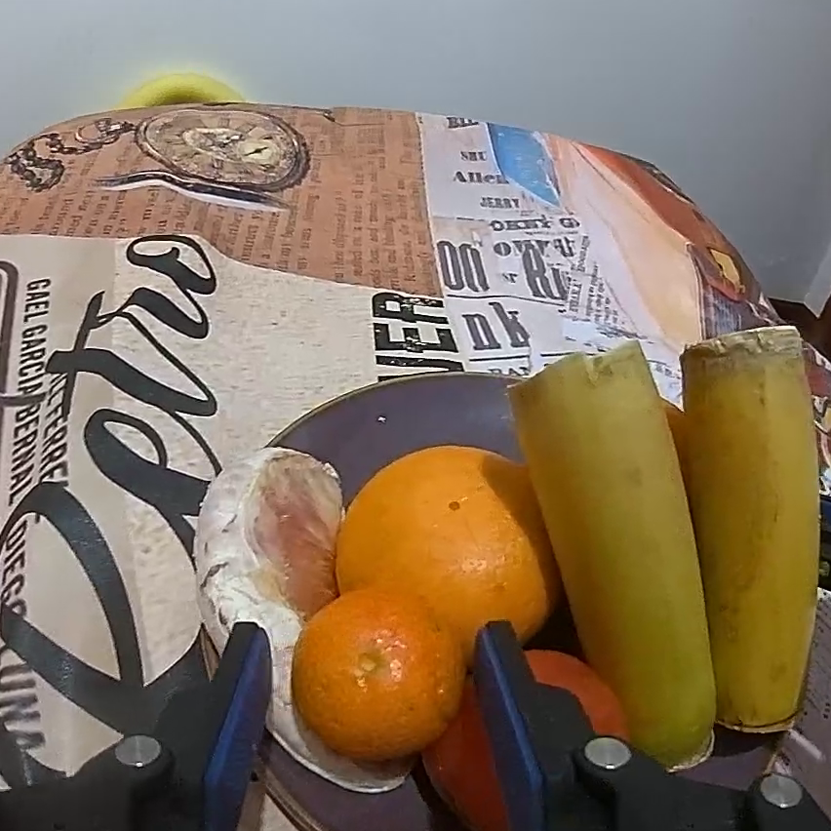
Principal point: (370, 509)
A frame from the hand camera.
<question>Report x, y, z in centimeters for the small mandarin, relative to the camera, with axes x right, y down, z forward.</question>
<answer>(0.0, 3.9, 11.4)</answer>
